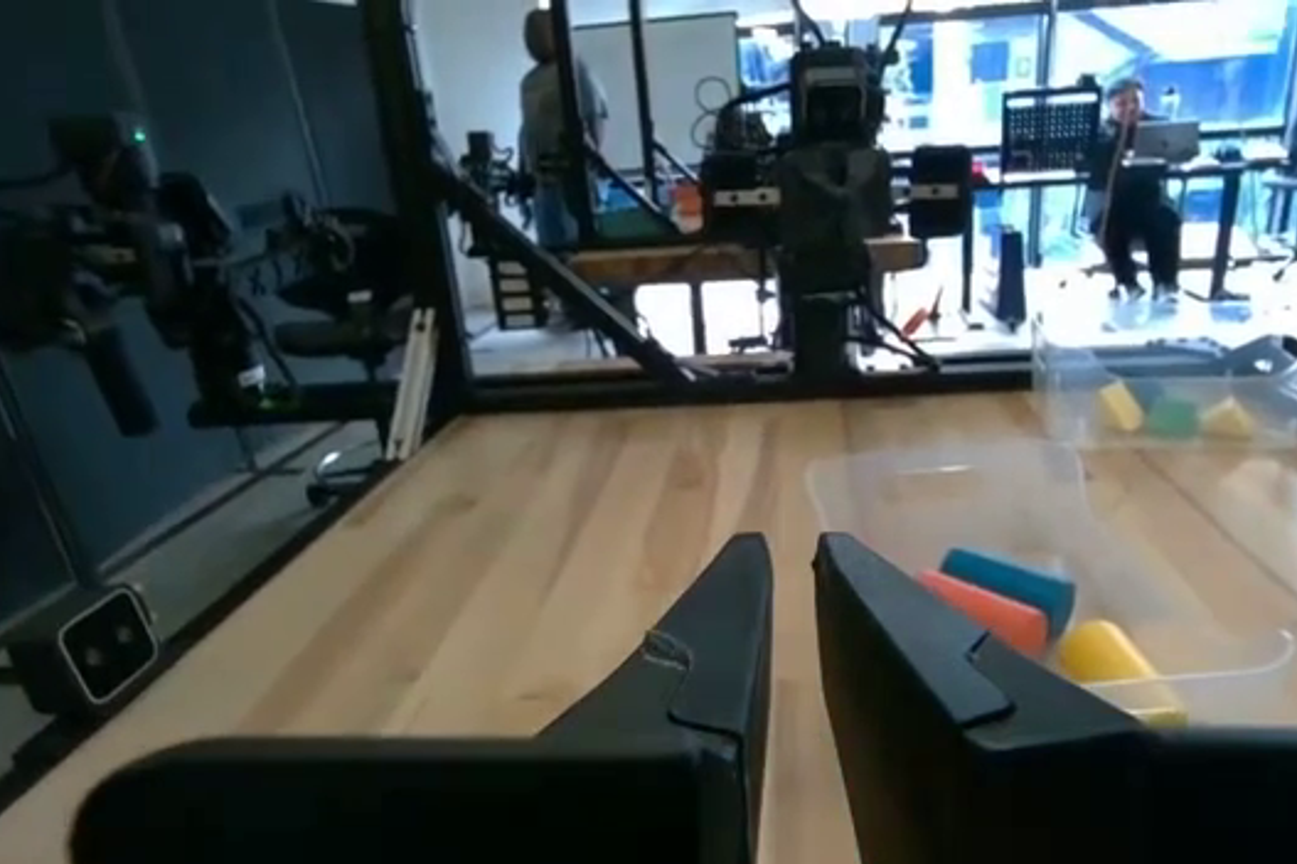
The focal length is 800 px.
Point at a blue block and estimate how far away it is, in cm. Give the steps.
Location: (1017, 582)
Opposite edges: (958, 549), (1070, 615)
Size in the image = √((1070 − 958)² + (615 − 549)²) = 130 px
Physical size ≈ 6.2 cm
Depth = focal length × physical size ÷ size in the image = 800 × 6.2 ÷ 130 = 38.2 cm
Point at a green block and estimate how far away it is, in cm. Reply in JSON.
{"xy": [1175, 414], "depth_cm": 60.6}
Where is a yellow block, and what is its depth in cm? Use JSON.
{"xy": [1098, 656], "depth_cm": 32.8}
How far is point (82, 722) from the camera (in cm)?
36.9
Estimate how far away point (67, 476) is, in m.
2.212
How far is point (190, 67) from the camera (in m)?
2.411
